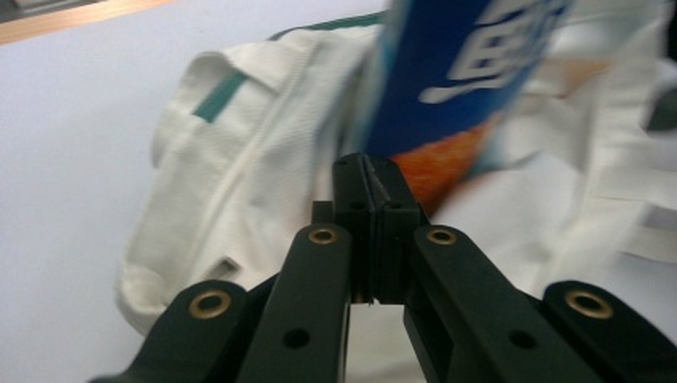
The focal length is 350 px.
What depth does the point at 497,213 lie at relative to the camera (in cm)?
16.9

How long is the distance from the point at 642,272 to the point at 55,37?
49.0 centimetres

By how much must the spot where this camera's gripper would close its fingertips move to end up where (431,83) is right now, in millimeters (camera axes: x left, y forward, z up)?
(-21, 3, 38)

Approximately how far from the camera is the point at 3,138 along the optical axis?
0.753ft

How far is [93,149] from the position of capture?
23.5 centimetres

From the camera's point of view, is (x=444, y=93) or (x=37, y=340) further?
(x=37, y=340)

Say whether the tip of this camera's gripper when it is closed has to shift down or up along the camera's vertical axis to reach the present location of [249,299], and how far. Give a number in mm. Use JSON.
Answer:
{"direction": "down", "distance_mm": 18}

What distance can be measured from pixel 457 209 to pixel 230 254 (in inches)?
4.00

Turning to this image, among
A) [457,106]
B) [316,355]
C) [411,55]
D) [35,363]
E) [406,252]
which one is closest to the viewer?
[316,355]

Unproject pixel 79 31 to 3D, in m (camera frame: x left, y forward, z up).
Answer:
(0.222, 0.294, 0.138)

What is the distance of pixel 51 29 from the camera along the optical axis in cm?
29.2

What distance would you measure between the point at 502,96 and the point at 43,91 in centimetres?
30.9

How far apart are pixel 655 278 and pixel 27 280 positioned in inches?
15.51

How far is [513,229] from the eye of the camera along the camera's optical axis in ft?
0.580

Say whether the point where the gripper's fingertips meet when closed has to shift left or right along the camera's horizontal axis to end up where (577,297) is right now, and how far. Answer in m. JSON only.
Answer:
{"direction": "right", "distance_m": 0.032}

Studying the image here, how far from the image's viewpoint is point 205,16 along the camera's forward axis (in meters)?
0.328

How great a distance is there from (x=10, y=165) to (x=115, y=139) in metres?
0.061

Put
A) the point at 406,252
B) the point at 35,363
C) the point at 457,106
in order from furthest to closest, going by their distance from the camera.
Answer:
the point at 35,363, the point at 457,106, the point at 406,252

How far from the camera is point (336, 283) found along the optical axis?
6.3 cm

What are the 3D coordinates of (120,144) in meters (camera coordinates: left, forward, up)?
(0.152, 0.240, 0.033)

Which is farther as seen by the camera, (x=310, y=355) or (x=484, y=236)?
(x=484, y=236)

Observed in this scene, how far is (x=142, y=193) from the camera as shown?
222mm

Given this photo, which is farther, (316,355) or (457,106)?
(457,106)

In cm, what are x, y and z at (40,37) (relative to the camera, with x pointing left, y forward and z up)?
(24.6, 28.4, 12.8)

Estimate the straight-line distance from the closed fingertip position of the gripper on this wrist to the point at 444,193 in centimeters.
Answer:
7.2

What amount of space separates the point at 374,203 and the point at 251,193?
2.99 inches

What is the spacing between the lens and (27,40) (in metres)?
0.280
